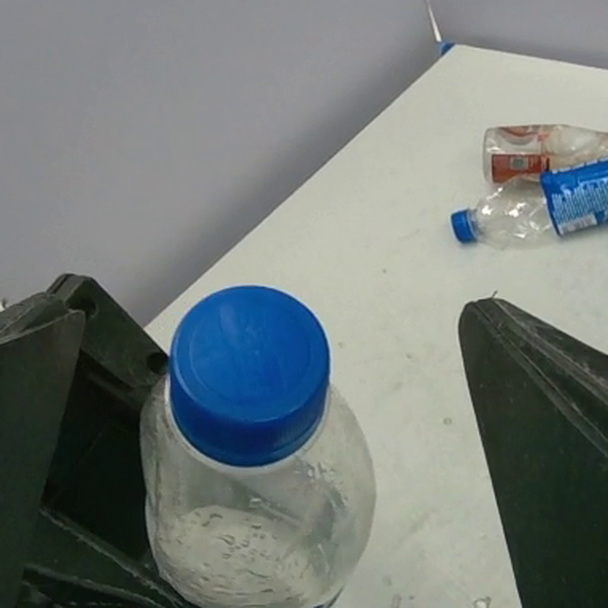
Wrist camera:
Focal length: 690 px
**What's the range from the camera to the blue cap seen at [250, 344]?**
12.9 cm.

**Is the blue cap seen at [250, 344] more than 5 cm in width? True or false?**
False.

